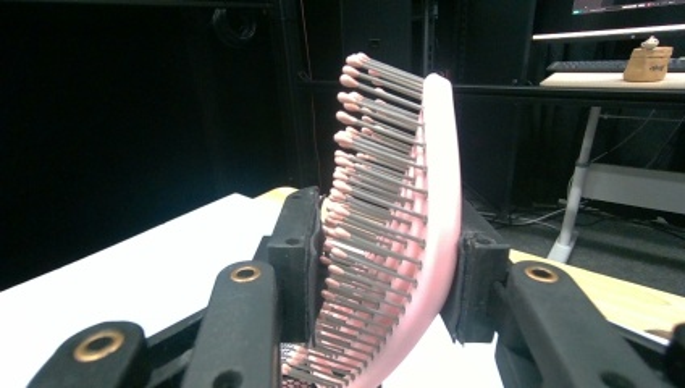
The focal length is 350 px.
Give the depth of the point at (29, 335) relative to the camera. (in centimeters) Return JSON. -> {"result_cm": 30.9}
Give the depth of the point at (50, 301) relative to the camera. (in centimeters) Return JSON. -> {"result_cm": 34.9}
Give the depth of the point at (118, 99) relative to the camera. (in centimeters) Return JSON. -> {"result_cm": 98.8}
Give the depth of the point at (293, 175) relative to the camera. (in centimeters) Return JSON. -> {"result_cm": 149.2}
